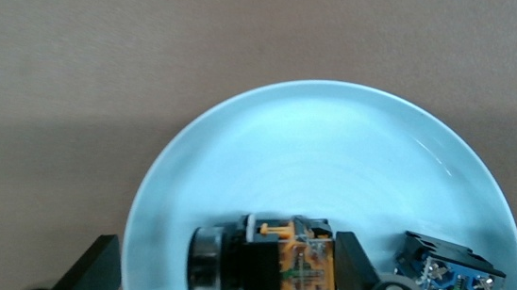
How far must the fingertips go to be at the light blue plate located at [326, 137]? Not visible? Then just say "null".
66 mm.
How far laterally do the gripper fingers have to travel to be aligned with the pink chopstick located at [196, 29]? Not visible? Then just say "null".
null
